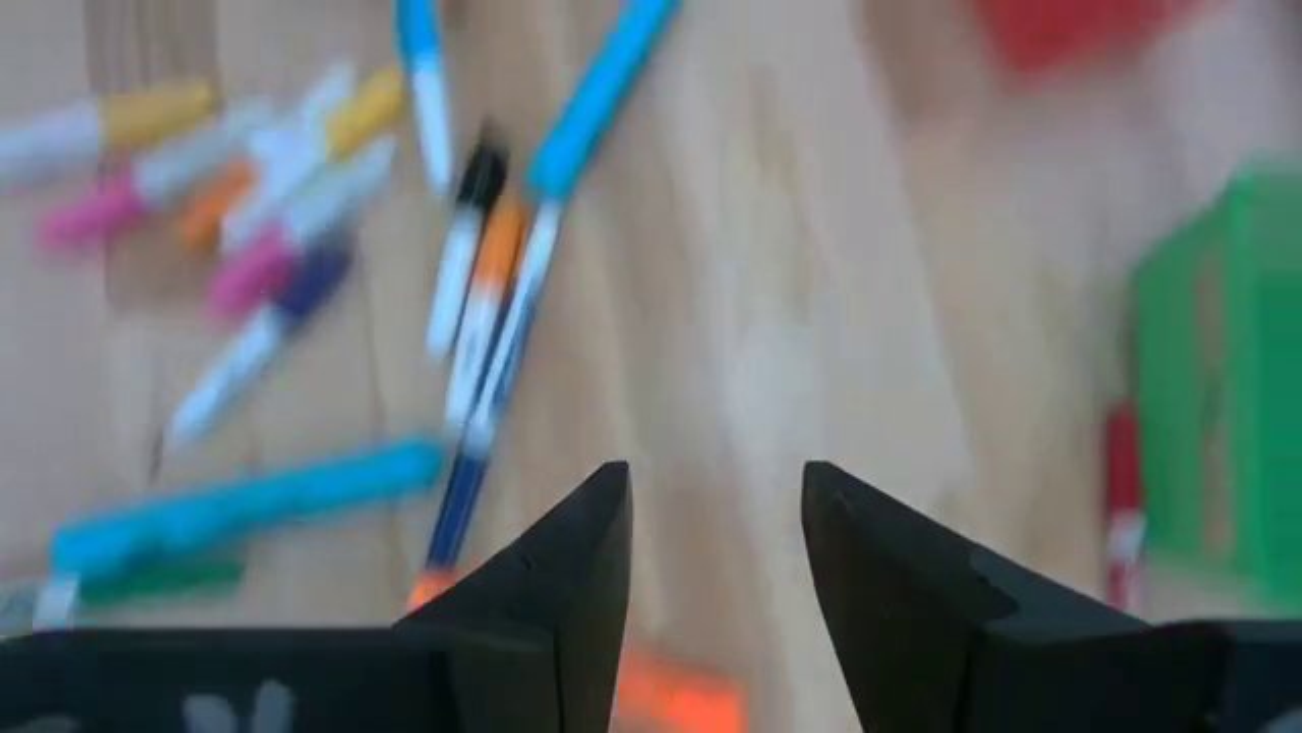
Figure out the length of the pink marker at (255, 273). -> 91 mm.
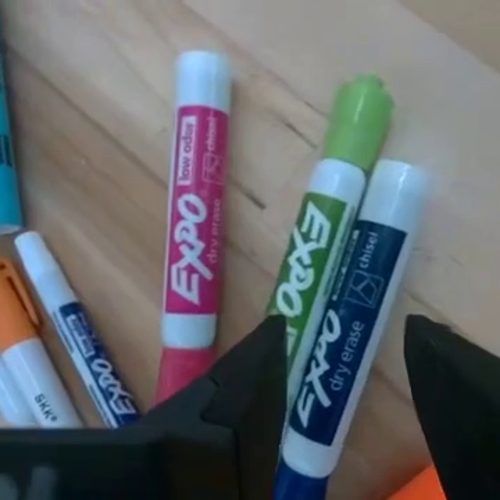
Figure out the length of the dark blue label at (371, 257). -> 63 mm.
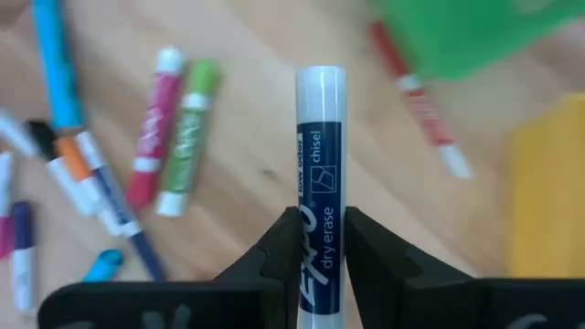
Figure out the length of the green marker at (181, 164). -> 121 mm.
